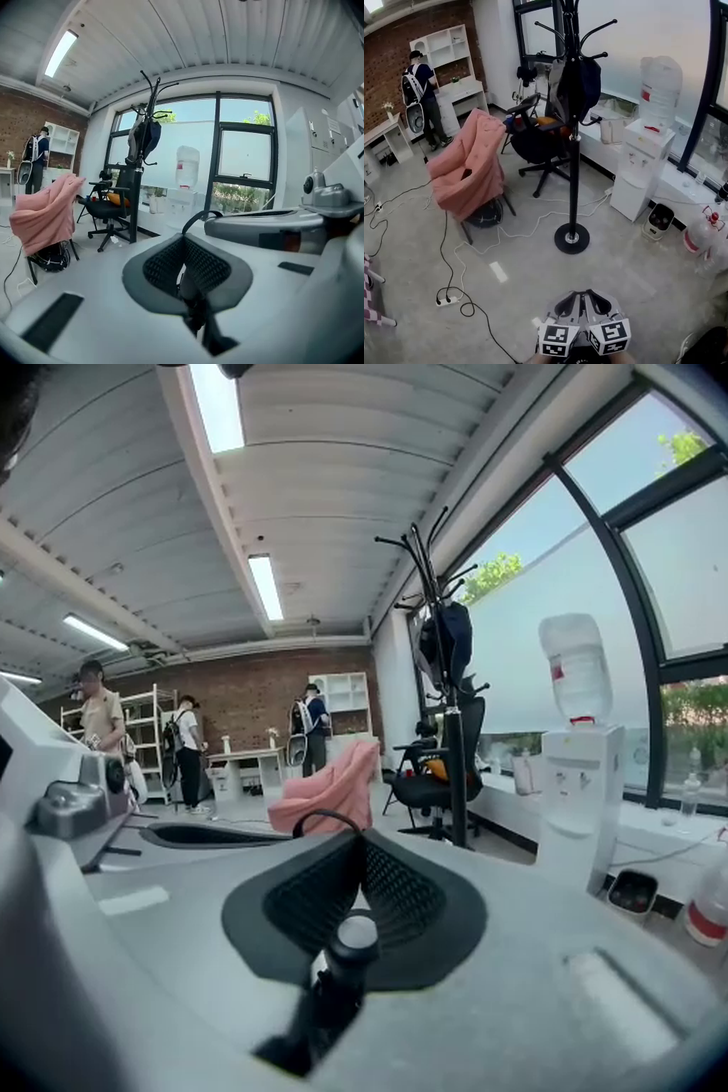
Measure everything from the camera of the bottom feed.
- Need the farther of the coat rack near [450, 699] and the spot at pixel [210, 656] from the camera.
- The spot at pixel [210, 656]
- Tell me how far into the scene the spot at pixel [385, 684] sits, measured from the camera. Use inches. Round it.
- Roughly 142 in
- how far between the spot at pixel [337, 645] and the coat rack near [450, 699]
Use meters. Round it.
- Roughly 3.59 m
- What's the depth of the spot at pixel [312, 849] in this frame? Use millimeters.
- Roughly 84 mm
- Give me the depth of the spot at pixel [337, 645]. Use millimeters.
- Roughly 3844 mm
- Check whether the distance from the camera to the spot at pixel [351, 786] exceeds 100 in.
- No
